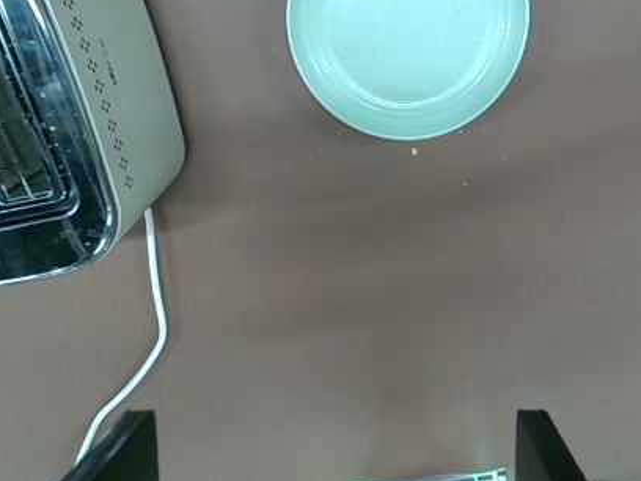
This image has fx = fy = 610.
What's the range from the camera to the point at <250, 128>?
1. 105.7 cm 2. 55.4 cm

2

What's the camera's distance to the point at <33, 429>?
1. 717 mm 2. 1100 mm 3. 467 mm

1

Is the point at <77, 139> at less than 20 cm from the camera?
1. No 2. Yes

1

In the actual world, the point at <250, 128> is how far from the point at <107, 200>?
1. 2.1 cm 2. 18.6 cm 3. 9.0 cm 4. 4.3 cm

2

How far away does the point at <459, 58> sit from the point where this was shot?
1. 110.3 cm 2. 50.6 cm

2

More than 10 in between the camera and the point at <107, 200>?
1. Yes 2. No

1

